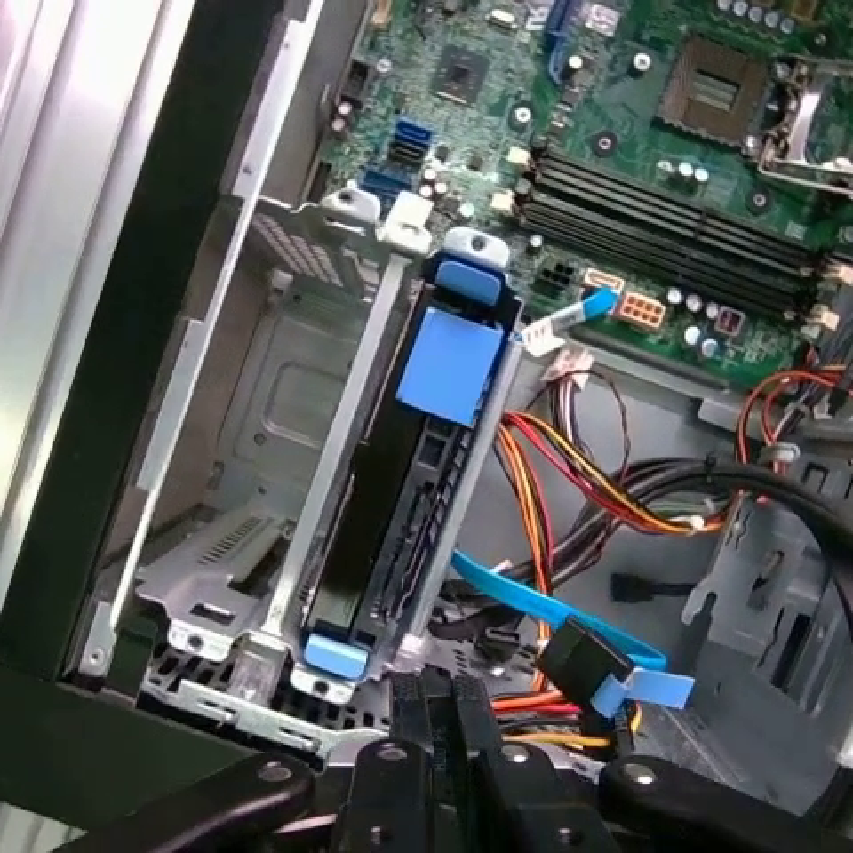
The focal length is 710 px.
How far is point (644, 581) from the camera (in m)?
0.339
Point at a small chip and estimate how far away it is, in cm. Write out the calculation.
Location: (462, 70)
Edge pixels: (452, 100), (468, 50)
Span in pixels = √((468 - 452)² + (100 - 50)²) = 52 px
Real span ≈ 2.4 cm
Depth = focal length × real span / span in pixels = 710 × 2.4 / 52 = 32.8 cm
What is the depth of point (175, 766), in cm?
17.5
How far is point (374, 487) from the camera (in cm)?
18.9
